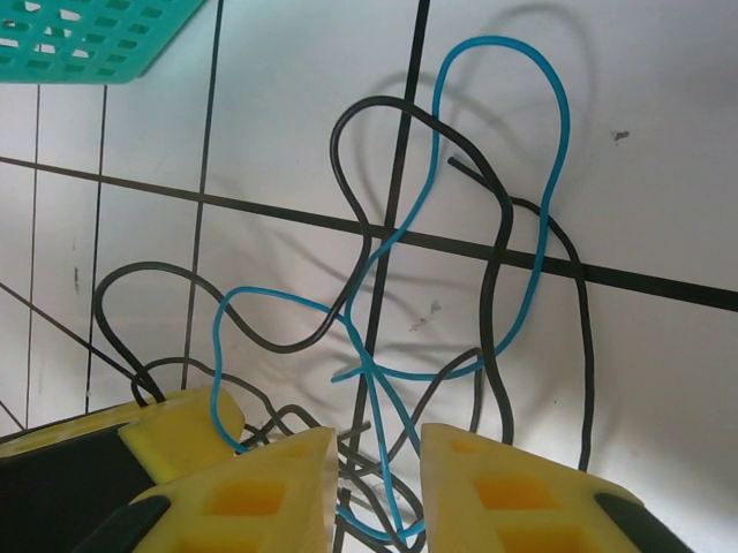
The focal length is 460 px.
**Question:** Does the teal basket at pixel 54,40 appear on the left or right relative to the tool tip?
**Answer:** To reach the teal basket at pixel 54,40, the hand has to go left.

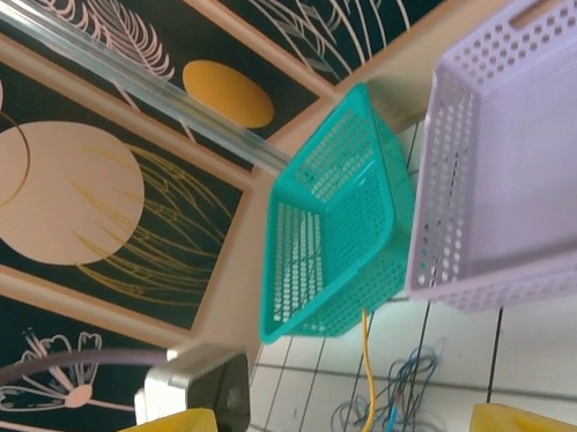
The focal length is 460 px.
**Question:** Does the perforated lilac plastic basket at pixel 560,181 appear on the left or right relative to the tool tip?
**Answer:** To reach the perforated lilac plastic basket at pixel 560,181, the hand has to go right.

